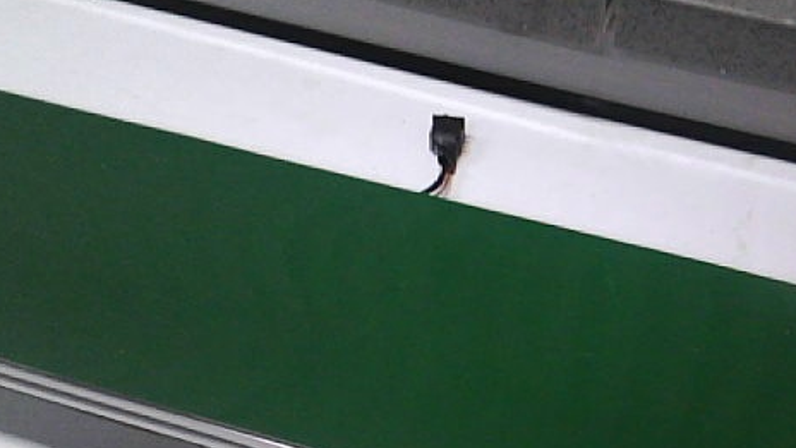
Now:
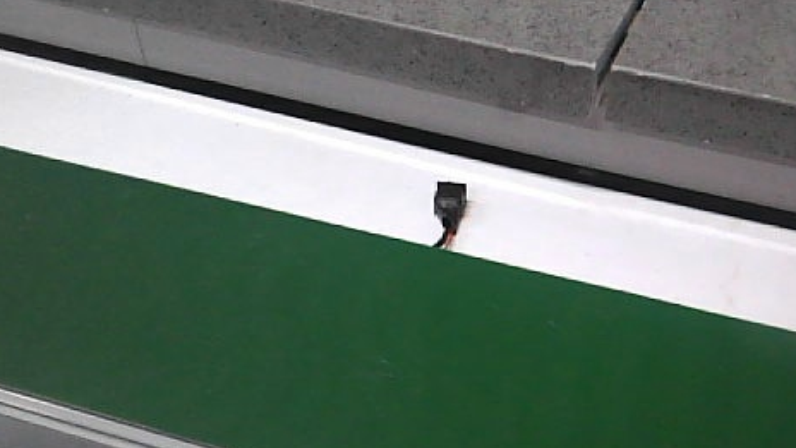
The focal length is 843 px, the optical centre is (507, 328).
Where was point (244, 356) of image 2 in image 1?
[229, 317]
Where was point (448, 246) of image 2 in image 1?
[446, 188]
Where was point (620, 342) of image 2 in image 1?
[627, 301]
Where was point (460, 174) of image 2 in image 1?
[457, 105]
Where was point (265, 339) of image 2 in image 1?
[250, 298]
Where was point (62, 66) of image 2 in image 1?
out of view
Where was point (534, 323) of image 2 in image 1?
[536, 280]
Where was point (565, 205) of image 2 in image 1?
[569, 139]
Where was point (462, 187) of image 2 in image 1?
[460, 122]
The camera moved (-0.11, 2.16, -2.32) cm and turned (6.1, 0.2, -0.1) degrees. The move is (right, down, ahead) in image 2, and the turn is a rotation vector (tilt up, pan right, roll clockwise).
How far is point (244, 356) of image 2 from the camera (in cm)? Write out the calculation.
Same point in image 1: (229, 317)
Lens distortion: small
Without the rotation = (229, 317) rotated by (-6.1, -0.2, 0.1) degrees = (224, 407)
Parallax in y = 407 − 356 = 51 px
Pixels from centre = 407 − 328 = 79 px
Depth = (focal length × move down − pixels from centre × move ahead) ÷ parallax = (843 × 2.16 − 79 × (-2.32)) ÷ 51 = (1820.88 − (-183.28)) ÷ 51 = 2004.16 ÷ 51 = 39.3 cm
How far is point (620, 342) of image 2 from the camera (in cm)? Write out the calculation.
Same point in image 1: (627, 301)
Lens distortion: small
Without the rotation = (627, 301) rotated by (-6.1, -0.2, 0.1) degrees = (624, 391)
Parallax in y = 391 − 342 = 49 px
Pixels from centre = 391 − 328 = 63 px
Depth = (focal length × move down − pixels from centre × move ahead) ÷ parallax = (843 × 2.16 − 63 × (-2.32)) ÷ 49 = (1820.88 − (-146.16)) ÷ 49 = 1967.04 ÷ 49 = 40.1 cm
